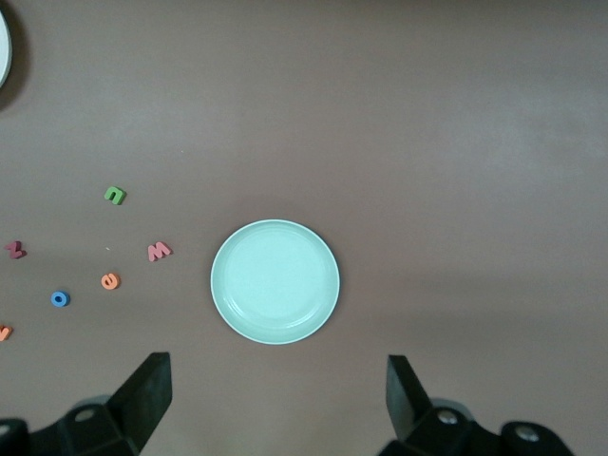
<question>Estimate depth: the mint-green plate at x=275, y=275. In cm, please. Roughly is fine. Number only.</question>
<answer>58</answer>
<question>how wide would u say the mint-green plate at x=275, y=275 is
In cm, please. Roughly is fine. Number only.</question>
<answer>20</answer>
